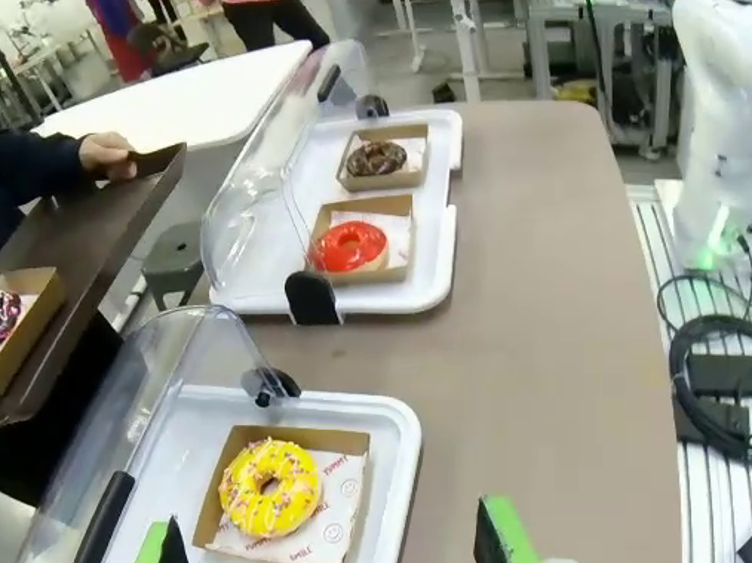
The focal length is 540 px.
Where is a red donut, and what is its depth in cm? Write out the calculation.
Location: (352, 245)
Endpoints: (315, 246), (386, 246)
Span in pixels = 386 - 315 = 71 px
True span: about 8.8 cm
Depth = focal length * true span / span in pixels = 540 * 8.8 / 71 = 66.9 cm
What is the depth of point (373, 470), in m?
0.477
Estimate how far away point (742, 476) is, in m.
0.493
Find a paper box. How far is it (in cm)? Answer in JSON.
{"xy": [319, 542], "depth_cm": 45.2}
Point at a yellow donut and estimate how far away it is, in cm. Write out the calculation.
Location: (276, 511)
Endpoints: (235, 524), (306, 454)
Span in pixels = sqrt((306 - 235)^2 + (524 - 454)^2) = 100 px
True span: about 8.9 cm
Depth = focal length * true span / span in pixels = 540 * 8.9 / 100 = 48.1 cm
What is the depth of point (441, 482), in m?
0.466
